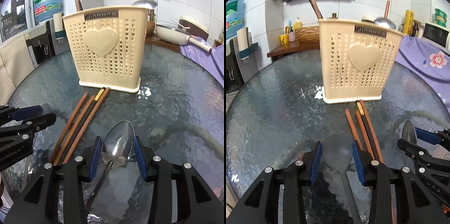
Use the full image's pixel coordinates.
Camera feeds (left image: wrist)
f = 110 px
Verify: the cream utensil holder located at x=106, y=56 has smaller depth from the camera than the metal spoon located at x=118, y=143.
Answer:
No.
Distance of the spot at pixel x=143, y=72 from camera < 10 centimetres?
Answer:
No.
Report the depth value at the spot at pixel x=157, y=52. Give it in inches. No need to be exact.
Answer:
15 inches from the camera.
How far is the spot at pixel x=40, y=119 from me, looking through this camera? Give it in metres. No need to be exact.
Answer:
The camera is 0.11 metres from the spot at pixel x=40, y=119.
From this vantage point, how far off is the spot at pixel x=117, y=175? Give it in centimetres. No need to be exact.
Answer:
Estimated at 11 centimetres.
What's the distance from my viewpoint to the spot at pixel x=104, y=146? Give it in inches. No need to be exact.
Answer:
5 inches or so.
